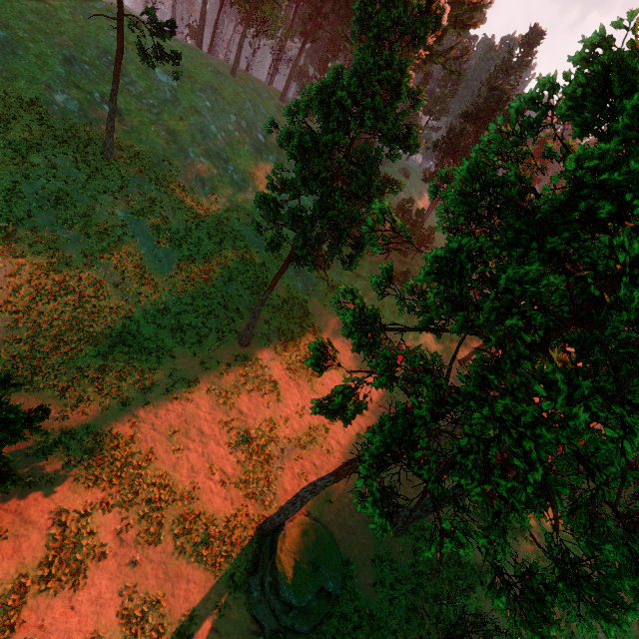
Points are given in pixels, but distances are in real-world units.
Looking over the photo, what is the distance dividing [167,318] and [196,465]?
11509 mm

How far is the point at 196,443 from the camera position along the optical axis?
20781 mm

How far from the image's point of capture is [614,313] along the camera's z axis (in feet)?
29.0

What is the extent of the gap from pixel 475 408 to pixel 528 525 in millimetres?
2545

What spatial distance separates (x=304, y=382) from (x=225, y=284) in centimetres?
1173

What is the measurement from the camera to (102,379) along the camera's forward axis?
67.3 feet

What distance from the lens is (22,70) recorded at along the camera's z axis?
2752cm

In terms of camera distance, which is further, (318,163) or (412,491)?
(412,491)

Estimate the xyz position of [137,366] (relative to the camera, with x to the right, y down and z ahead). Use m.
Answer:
(-12.54, 3.26, 21.98)

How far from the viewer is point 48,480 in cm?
1605

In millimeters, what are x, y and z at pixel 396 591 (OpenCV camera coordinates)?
(4897, 17218, 20219)

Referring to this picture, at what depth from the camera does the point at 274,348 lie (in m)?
28.8

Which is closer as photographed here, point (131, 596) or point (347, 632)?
point (131, 596)

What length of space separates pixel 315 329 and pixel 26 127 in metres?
28.8

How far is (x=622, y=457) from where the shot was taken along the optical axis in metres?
5.25

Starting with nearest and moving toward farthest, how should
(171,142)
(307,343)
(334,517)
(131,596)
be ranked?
(131,596) < (334,517) < (307,343) < (171,142)

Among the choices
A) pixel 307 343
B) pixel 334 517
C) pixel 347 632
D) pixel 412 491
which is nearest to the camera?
pixel 347 632

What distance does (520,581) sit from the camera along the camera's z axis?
21.6 ft

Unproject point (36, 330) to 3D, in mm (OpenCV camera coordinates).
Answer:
(-17650, 716, 19922)

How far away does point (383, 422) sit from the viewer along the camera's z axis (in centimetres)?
844

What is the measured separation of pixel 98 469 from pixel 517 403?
20593mm

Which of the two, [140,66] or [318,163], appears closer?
[318,163]

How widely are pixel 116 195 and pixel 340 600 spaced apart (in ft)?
112
